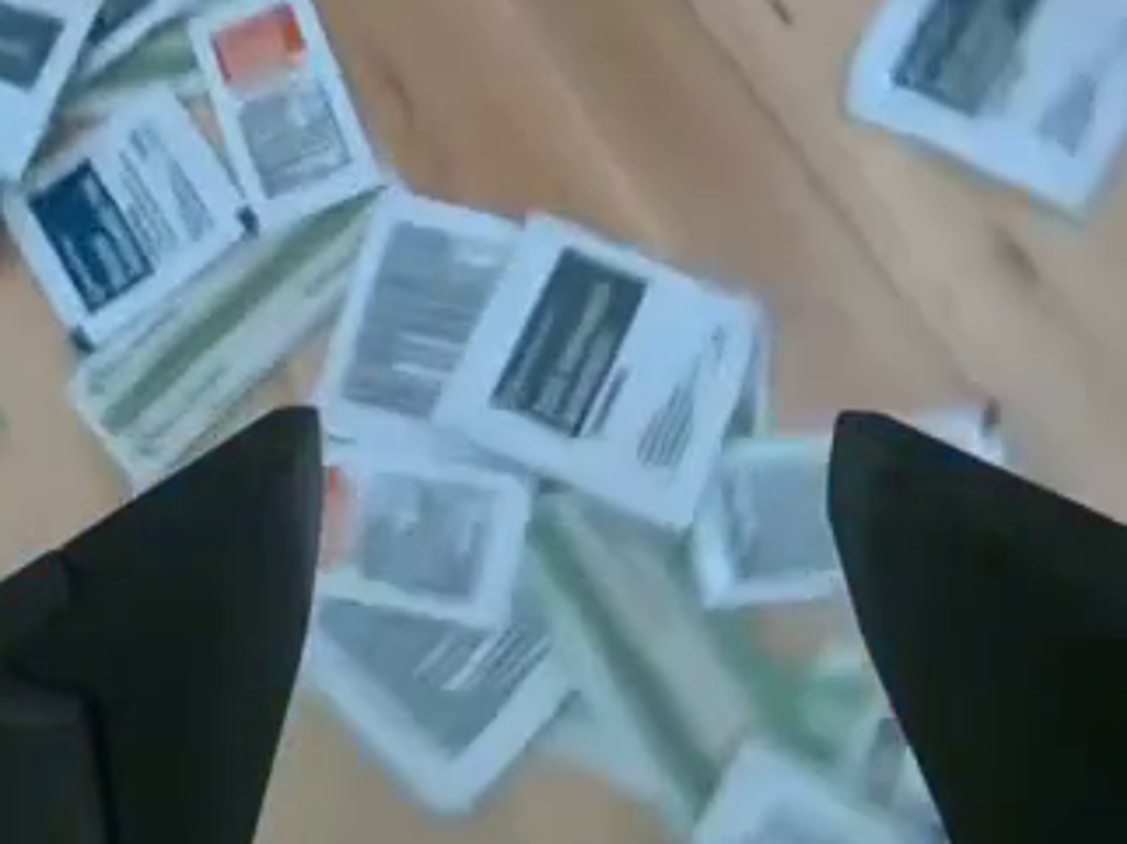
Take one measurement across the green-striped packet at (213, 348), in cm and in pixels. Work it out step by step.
Actual span ≈ 7.2 cm
Edge pixels: (96, 433), (358, 245)
Span in pixels = √((358 - 96)² + (433 - 245)²) = 322 px
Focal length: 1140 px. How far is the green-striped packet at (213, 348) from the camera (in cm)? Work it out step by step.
Distance = focal length · actual span / span in pixels = 1140 · 7.2 / 322 = 25.5 cm
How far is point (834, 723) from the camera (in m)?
0.21
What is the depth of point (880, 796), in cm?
20.7
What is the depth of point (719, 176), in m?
0.25
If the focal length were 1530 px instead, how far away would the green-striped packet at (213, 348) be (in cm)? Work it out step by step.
Distance = focal length · actual span / span in pixels = 1530 · 7.2 / 322 = 34.2 cm
